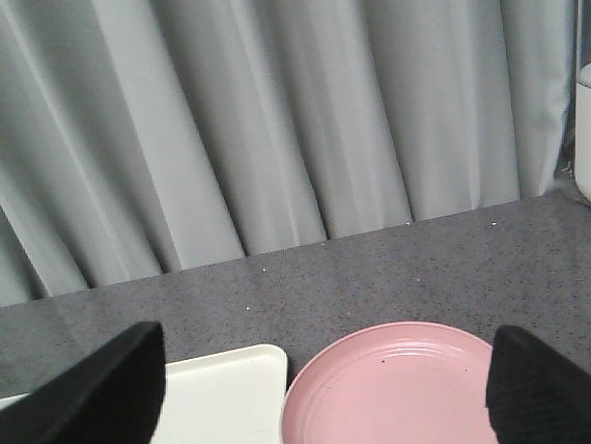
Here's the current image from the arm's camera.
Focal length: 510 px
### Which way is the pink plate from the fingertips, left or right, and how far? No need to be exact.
5 centimeters to the right, more or less.

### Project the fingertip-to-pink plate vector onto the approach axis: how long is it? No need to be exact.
25 centimeters ahead.

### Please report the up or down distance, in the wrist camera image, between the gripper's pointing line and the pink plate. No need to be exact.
Go 23 centimeters down.

